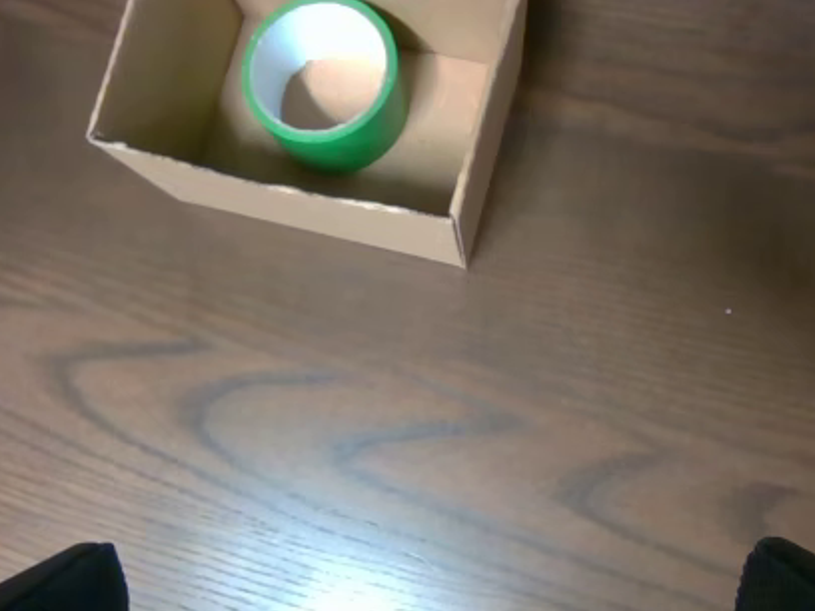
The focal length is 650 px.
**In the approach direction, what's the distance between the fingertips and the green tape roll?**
36.6 centimeters

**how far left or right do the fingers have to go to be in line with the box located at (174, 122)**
left: 15.1 centimeters

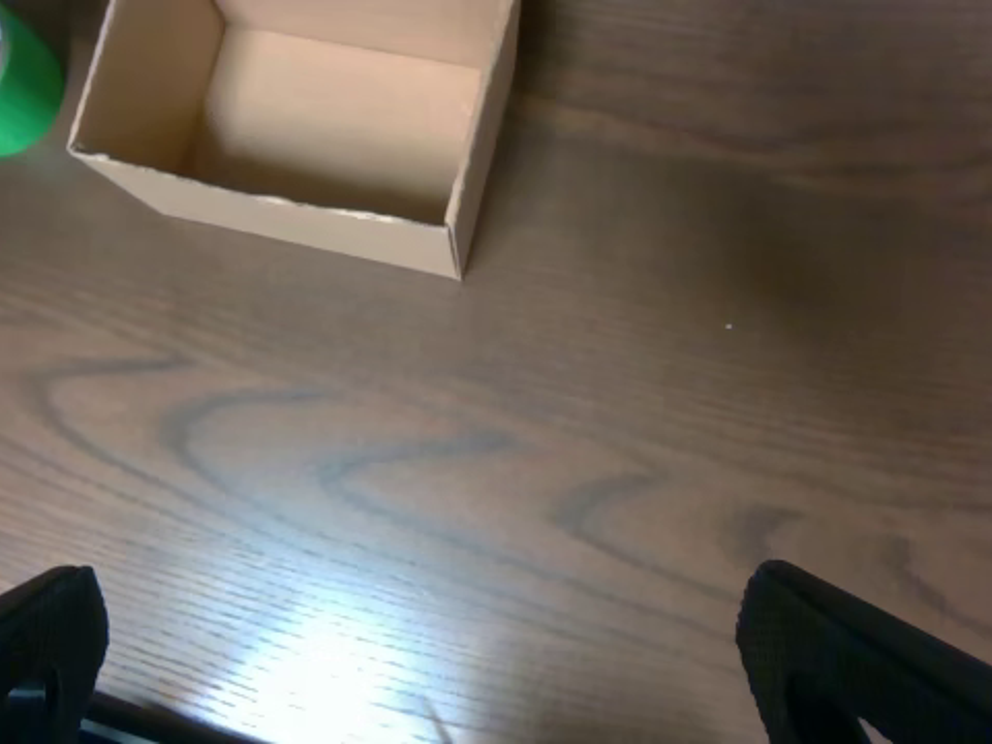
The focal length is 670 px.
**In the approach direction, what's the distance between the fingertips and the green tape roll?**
35.6 centimeters

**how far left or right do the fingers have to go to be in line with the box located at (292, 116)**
left: 8.1 centimeters

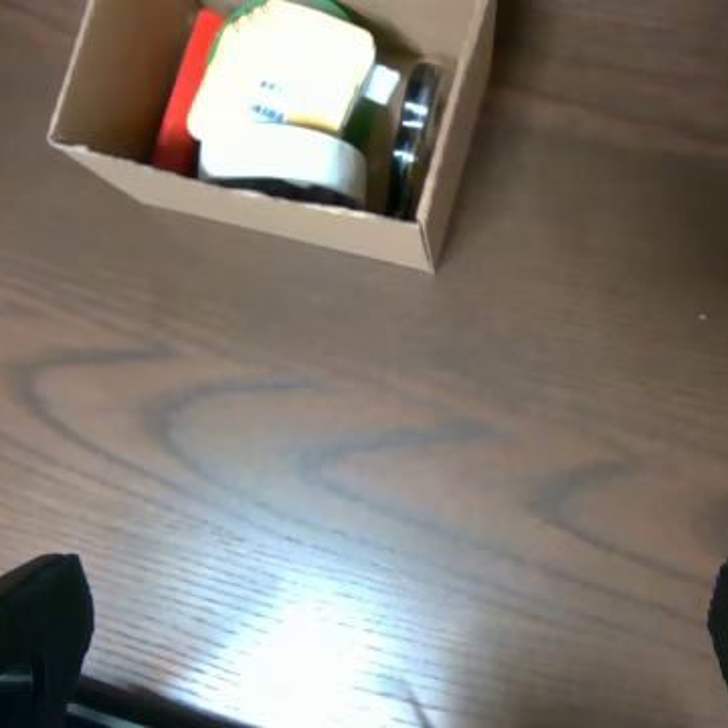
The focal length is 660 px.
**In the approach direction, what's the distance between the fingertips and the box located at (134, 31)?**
31.8 centimeters

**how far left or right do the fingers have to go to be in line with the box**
left: 14.3 centimeters

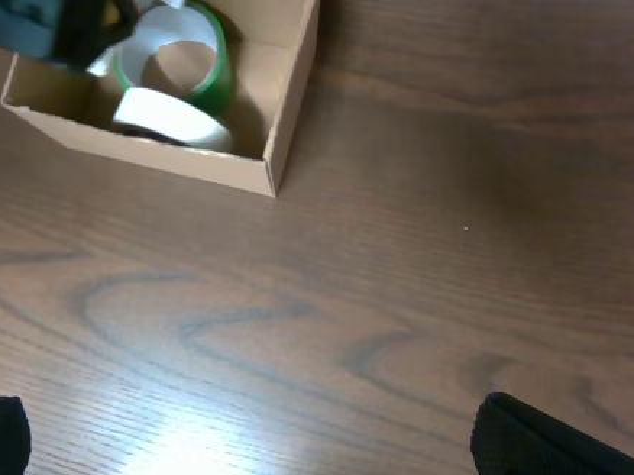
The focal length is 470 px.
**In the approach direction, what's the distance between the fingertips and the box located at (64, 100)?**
32.9 centimeters

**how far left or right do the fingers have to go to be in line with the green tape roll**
left: 5.0 centimeters

